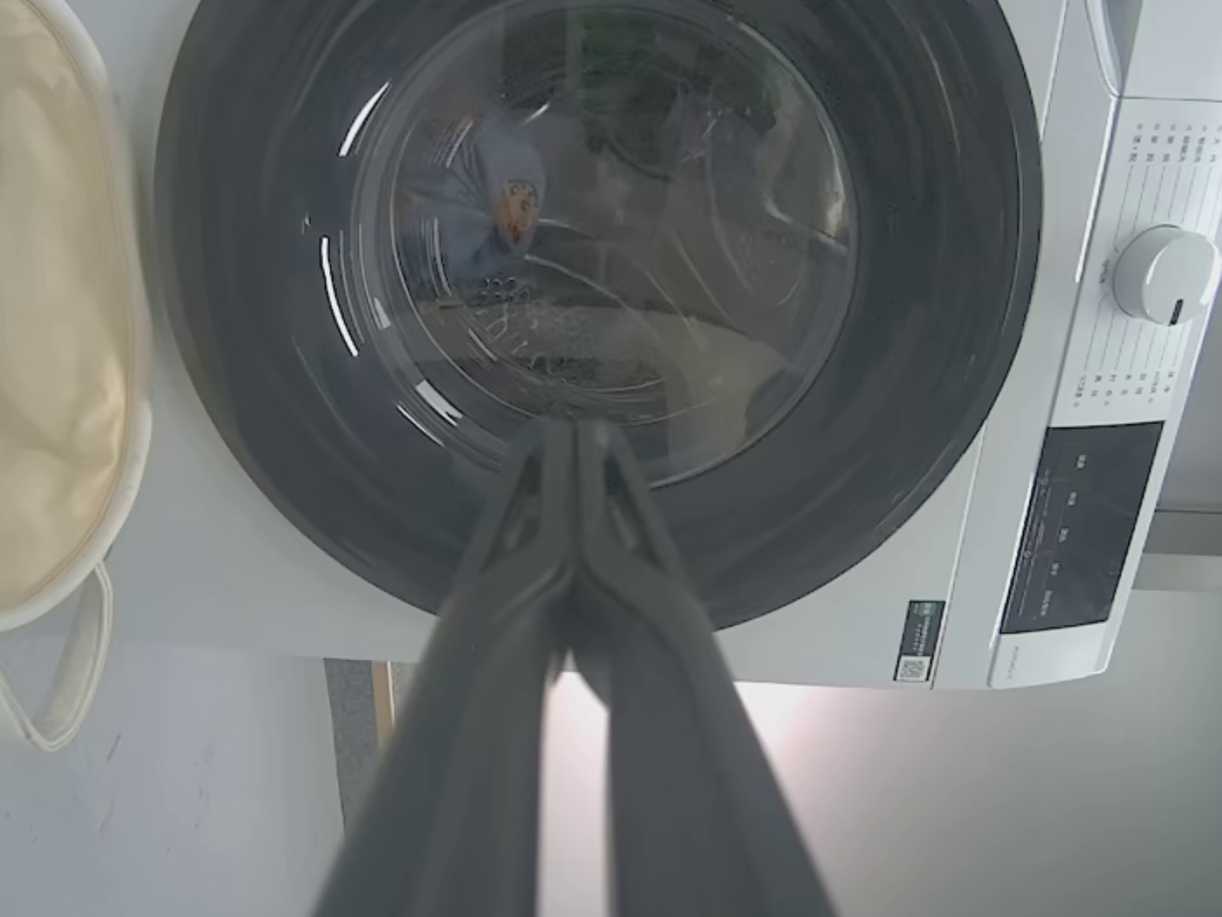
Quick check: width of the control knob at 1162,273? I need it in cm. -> around 5.3 centimetres
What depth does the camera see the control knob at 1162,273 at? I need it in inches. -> around 17.7 inches
